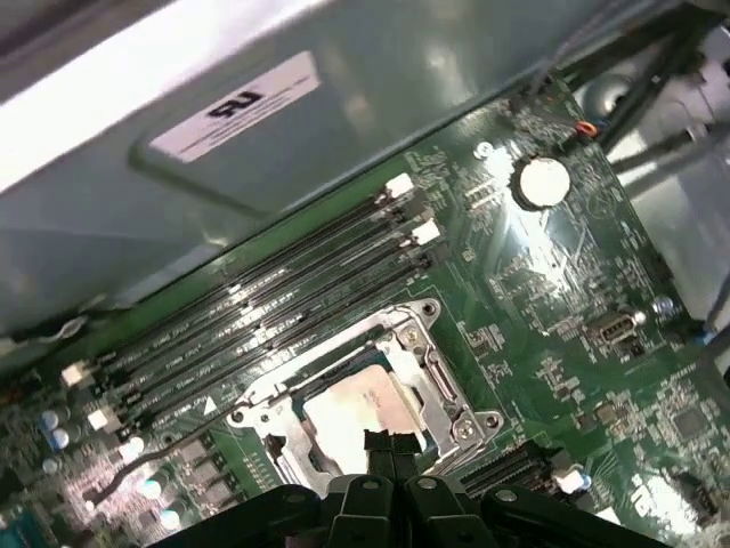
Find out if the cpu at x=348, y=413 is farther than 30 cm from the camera no
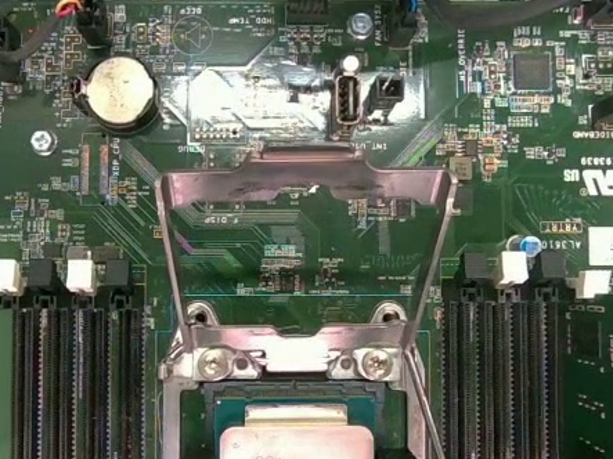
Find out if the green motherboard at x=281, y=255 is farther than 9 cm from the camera yes
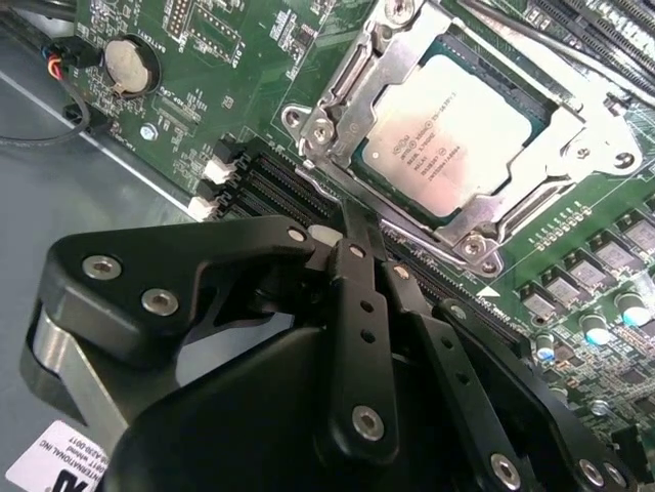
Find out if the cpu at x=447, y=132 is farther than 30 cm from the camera no
